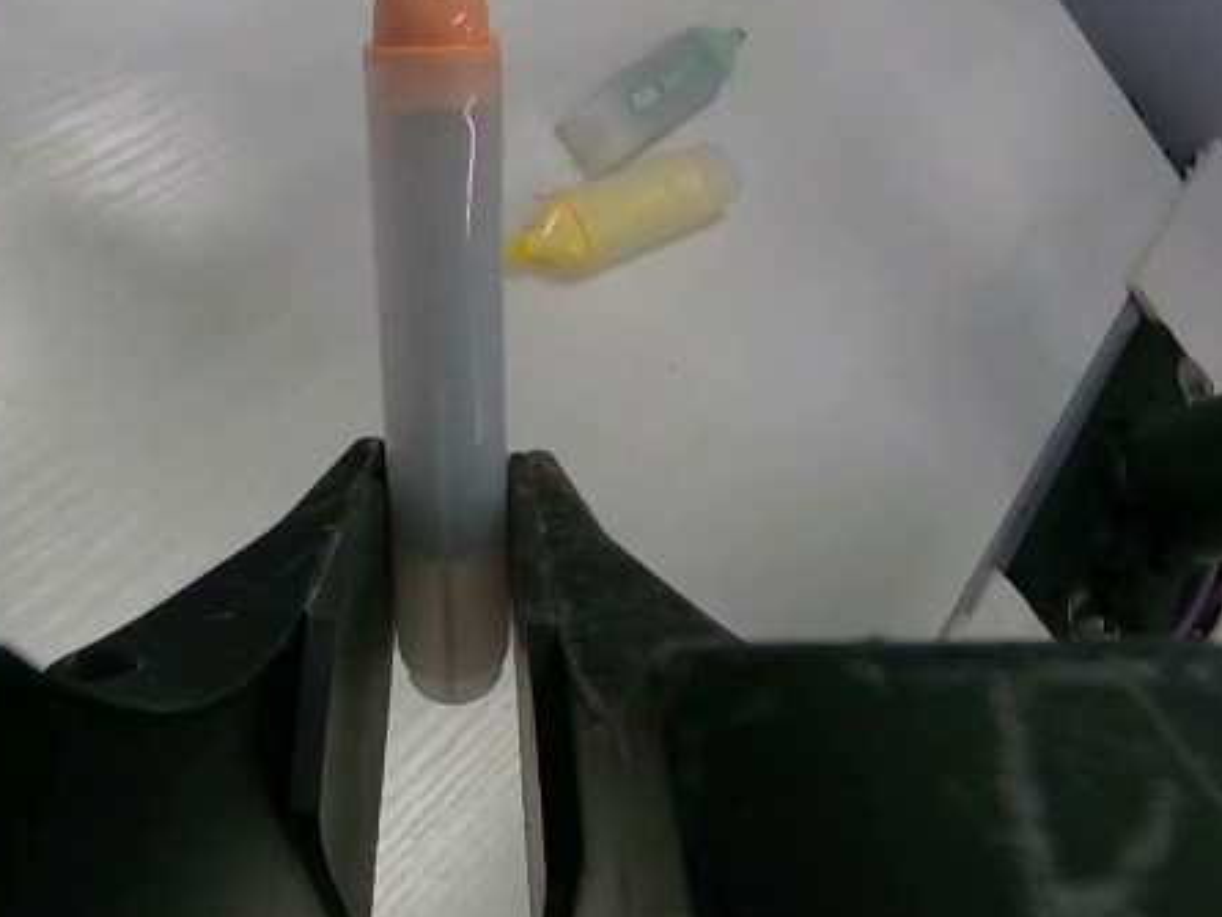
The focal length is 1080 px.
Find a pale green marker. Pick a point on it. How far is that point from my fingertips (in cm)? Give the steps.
Where the fingertips would meet: at (454, 468), depth ≈ 14.9 cm
Pale green marker: at (674, 80), depth ≈ 36.1 cm
Forward = object depth − fingertip depth = 36.1 − 14.9 = 21.2 cm
Right of the fingertips ≈ 6.5 cm
Down from the fingertips ≈ -10.7 cm
Distance = √(forward² + right² + down²) = √(21.2² + 6.5² + (-10.7)²) = 24.6 cm
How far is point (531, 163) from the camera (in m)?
0.329
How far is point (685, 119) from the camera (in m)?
0.369
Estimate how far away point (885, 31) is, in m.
0.470
